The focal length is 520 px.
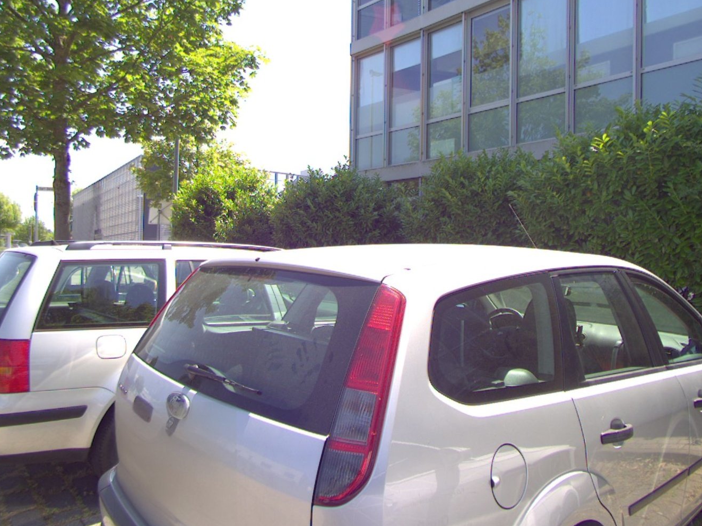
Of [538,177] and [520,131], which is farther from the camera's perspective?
[520,131]

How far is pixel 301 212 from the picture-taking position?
9.98 m

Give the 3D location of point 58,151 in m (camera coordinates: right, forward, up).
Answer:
(-5.12, 8.71, 1.87)

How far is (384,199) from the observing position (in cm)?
1034

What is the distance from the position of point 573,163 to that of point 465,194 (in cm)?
202

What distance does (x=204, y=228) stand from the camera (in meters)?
12.6

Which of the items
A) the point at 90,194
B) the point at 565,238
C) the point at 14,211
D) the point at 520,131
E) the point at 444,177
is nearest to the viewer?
the point at 565,238

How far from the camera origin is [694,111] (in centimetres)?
613

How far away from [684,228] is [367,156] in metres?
9.80

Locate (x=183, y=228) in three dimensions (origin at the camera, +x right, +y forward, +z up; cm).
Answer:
(-434, 1319, 86)

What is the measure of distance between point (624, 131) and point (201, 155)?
52.0ft

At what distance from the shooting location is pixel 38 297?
2.74 metres

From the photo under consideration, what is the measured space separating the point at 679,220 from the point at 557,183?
4.53 feet

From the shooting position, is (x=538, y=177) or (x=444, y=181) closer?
(x=538, y=177)

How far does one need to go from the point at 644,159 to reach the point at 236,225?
8.21 meters

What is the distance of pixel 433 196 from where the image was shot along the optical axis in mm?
8931

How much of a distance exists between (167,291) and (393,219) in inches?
322

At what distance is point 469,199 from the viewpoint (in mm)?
8324

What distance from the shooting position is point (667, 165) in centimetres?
603

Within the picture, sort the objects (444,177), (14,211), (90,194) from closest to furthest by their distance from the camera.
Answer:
(444,177) → (90,194) → (14,211)

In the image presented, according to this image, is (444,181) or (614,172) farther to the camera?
(444,181)

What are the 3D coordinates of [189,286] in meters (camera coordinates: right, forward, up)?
(-0.64, 2.03, -0.09)

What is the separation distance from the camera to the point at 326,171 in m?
10.7
